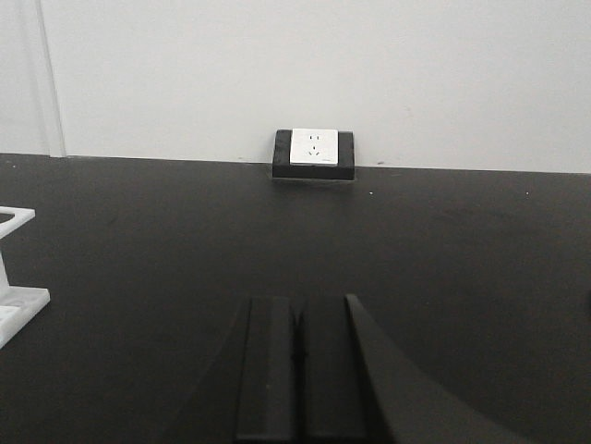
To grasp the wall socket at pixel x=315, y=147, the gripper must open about 3.1 inches.
